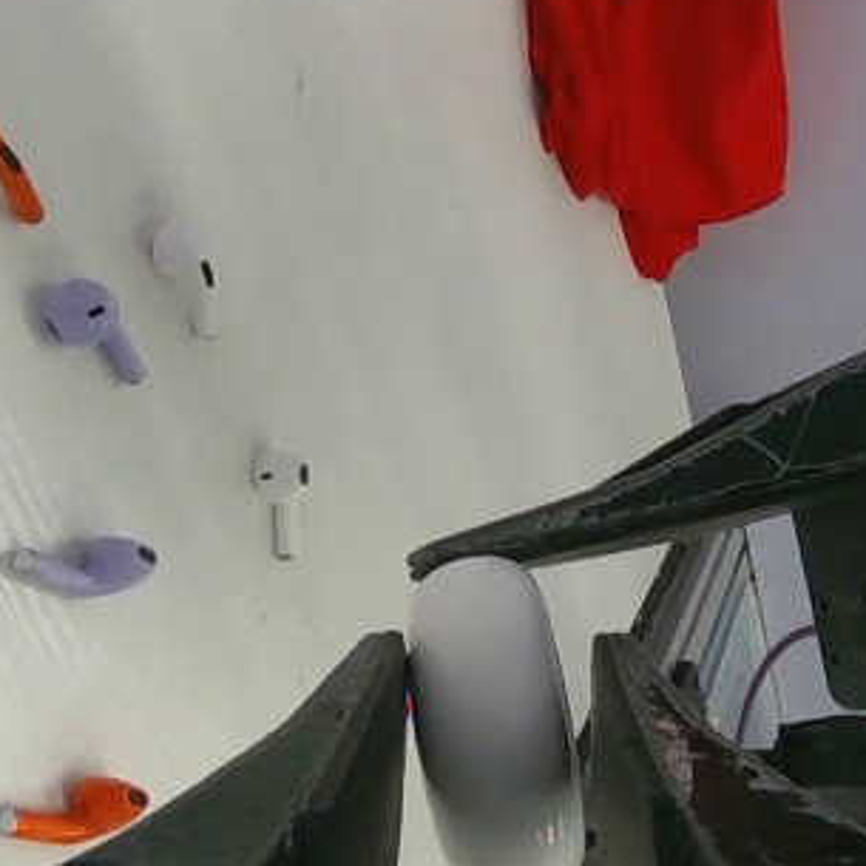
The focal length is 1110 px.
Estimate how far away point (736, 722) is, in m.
0.797
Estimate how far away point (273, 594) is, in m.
0.325
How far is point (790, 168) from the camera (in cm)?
72.1
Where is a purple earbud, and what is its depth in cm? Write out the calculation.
Location: (112, 563)
Opposite edges: (19, 573), (157, 561)
Size in the image = sqrt((157 - 19)^2 + (573 - 561)^2) = 139 px
True size ≈ 3.0 cm
Depth = focal length * true size / size in the image = 1110 * 3.0 / 139 = 24.0 cm
